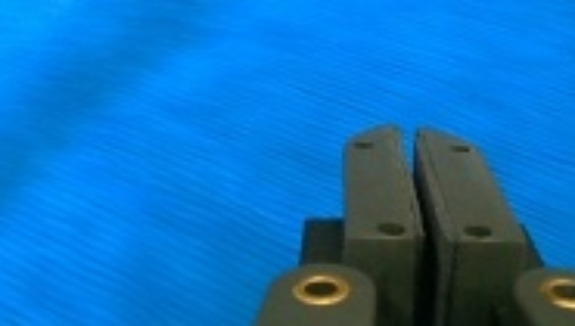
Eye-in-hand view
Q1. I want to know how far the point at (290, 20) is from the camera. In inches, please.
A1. 6.7 inches.

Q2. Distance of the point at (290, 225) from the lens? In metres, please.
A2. 0.141 metres.

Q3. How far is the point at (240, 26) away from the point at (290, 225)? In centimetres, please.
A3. 5.6 centimetres.

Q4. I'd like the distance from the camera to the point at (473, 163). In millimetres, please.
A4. 94 millimetres.

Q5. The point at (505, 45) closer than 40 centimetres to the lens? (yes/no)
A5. Yes.

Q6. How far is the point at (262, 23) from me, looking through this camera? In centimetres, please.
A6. 17.0 centimetres.

